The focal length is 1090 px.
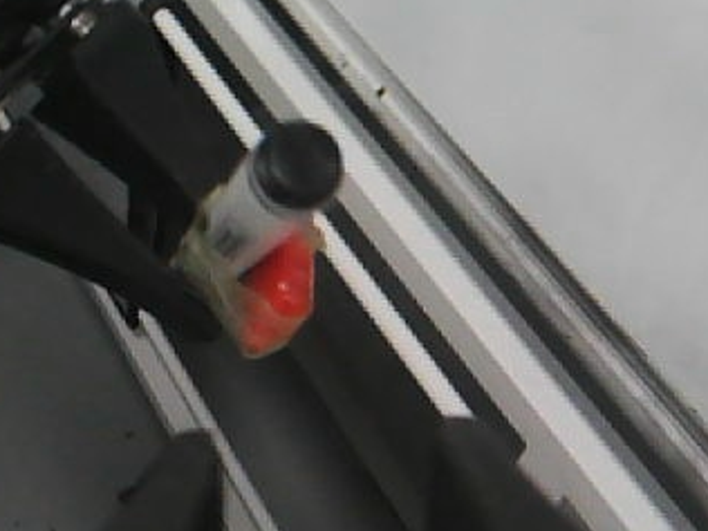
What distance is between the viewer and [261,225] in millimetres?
181

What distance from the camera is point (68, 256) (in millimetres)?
231

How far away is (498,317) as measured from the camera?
382 millimetres

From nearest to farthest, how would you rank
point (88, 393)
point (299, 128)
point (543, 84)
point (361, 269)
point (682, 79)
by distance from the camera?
point (299, 128), point (682, 79), point (543, 84), point (361, 269), point (88, 393)

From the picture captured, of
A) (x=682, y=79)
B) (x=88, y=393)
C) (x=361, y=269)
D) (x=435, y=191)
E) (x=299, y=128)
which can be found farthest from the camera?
(x=88, y=393)

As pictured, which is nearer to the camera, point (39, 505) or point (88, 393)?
point (39, 505)

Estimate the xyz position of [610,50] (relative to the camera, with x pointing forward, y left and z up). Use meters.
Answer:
(0.282, -0.066, 0.056)

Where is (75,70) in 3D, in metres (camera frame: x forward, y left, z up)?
(0.229, 0.059, 0.041)

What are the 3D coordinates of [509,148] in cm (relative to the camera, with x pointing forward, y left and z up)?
(33.3, -4.7, 3.6)

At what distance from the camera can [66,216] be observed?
0.227 m

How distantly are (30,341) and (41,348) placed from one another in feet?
0.049

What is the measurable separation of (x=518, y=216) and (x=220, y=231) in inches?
6.45

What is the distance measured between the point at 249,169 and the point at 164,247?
0.333 feet

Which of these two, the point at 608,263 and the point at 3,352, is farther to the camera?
the point at 3,352

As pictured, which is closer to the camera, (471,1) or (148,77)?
(148,77)

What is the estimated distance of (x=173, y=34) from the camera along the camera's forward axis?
532 millimetres

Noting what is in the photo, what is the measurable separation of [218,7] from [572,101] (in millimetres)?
212

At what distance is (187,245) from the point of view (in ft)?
0.753

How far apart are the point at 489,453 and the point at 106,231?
146 mm

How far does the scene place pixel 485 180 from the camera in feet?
1.154

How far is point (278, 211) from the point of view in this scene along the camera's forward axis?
0.172 meters

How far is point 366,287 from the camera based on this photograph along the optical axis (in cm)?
45.5
